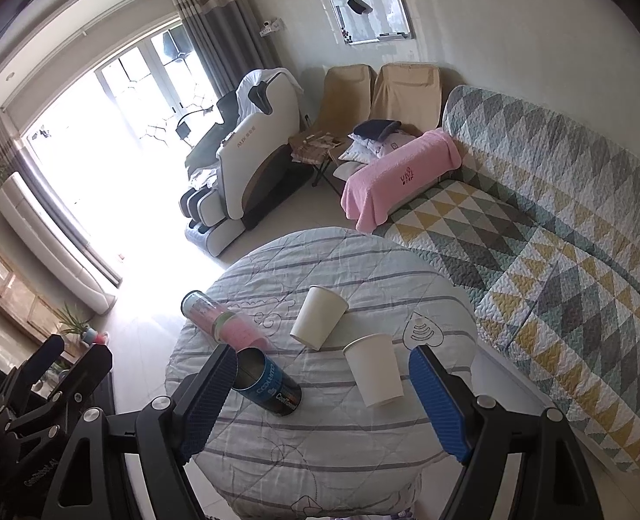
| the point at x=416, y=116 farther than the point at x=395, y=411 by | 99.5 centimetres |
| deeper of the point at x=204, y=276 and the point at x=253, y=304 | the point at x=204, y=276 |
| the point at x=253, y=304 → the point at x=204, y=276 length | 149.9 centimetres |
